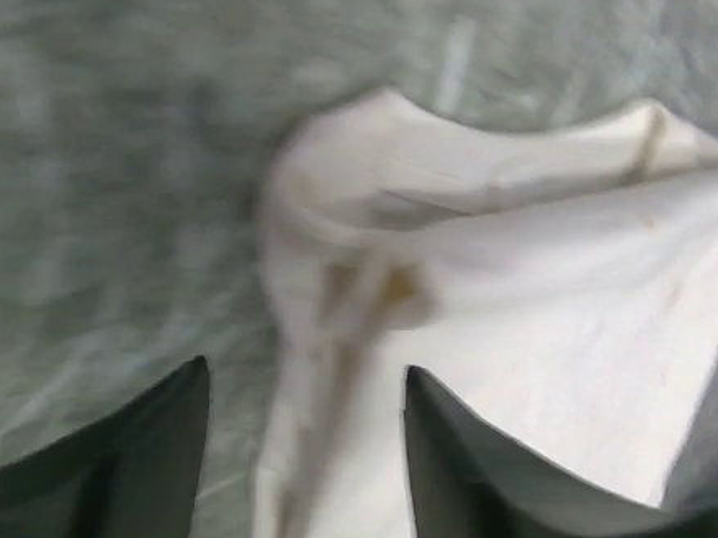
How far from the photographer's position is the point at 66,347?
0.564 feet

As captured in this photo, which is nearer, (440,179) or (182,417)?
(182,417)

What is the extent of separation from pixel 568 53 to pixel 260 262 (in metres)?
0.135

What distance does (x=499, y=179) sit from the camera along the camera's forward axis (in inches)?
9.47

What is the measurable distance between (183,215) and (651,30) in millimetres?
196

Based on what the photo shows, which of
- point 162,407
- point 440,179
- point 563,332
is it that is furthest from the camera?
point 563,332

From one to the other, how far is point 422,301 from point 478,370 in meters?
0.074

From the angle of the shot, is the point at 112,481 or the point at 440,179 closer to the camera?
the point at 112,481

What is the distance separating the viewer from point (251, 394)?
0.711 ft

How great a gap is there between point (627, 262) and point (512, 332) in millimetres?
46

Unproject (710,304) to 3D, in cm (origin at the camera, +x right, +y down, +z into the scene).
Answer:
(17.0, 1.8, 31.5)

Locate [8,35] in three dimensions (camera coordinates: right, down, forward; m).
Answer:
(-0.076, -0.051, 0.137)

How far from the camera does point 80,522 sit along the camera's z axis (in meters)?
0.070

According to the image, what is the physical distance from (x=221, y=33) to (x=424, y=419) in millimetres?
110

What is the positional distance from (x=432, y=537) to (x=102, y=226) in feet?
0.378

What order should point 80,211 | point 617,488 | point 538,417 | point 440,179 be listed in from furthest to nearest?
point 617,488
point 538,417
point 440,179
point 80,211

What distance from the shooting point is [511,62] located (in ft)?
0.728

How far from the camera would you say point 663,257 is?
256 mm

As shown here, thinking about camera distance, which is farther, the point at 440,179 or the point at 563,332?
the point at 563,332

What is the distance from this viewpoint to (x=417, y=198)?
0.223m

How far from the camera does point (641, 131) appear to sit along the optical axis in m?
0.271

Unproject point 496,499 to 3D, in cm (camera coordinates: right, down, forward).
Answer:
(1.6, 2.7, 7.3)

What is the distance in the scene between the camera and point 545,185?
259 millimetres
